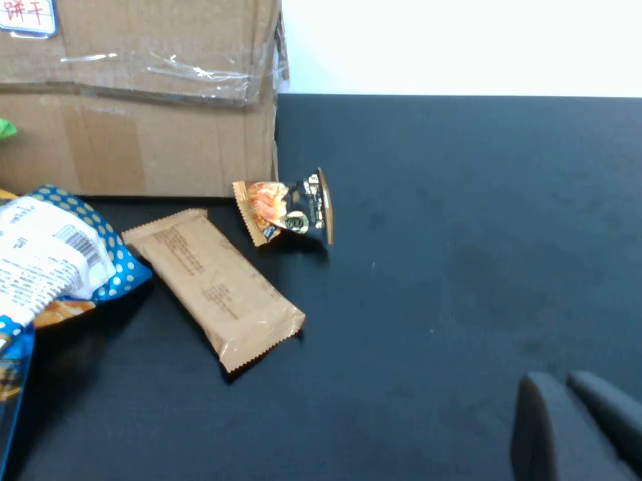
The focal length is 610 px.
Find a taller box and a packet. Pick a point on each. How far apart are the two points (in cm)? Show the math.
Taller box: at (132, 97), depth ≈ 42.7 cm
Packet: at (244, 316), depth ≈ 39.2 cm
Gap in the image plane ≈ 17.0 cm
Depth gap = 42.7 - 39.2 = 3.5 cm
Total distance = √(gap in the image plane² + depth gap²) = √(17.0² + 3.5²) = 17.4 cm
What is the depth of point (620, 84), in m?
0.68
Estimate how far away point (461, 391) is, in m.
0.37
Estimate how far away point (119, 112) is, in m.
0.44
